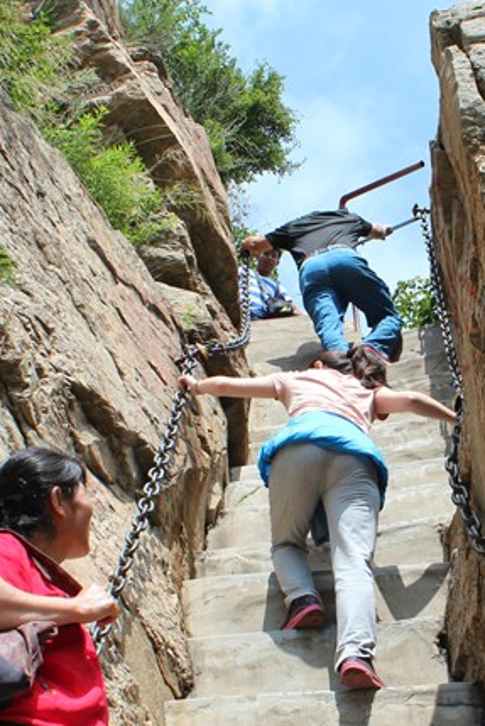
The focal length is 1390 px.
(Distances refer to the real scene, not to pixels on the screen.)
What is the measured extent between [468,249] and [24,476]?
1838mm

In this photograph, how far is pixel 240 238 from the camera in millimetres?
15853

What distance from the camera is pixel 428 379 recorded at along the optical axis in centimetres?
1079

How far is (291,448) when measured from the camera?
6.74 metres

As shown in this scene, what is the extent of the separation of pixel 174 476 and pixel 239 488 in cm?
194

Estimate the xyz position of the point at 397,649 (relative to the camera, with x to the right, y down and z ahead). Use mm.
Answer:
(708, 1309, 6276)

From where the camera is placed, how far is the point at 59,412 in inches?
238

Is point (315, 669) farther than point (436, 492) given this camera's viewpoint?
No

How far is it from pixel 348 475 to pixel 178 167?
483 centimetres

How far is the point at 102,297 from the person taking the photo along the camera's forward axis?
296 inches

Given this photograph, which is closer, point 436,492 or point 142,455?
point 142,455

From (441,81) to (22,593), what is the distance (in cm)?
252

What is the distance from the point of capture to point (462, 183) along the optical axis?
16.4ft

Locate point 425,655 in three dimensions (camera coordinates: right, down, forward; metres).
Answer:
(0.83, 1.33, 6.22)

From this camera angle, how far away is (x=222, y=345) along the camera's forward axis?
9.38m

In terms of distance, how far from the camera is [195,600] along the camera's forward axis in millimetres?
6966

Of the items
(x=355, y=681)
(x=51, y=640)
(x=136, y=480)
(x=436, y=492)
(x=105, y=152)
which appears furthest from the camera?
(x=105, y=152)

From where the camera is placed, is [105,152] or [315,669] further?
[105,152]

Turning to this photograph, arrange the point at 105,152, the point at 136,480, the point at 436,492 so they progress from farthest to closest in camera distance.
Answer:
the point at 105,152 > the point at 436,492 > the point at 136,480

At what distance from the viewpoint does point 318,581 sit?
703 centimetres

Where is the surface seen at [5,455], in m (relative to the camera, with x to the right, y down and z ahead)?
(-0.88, 0.35, 5.28)

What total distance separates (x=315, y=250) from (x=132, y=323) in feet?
11.1

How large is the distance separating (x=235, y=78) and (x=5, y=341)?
11511mm
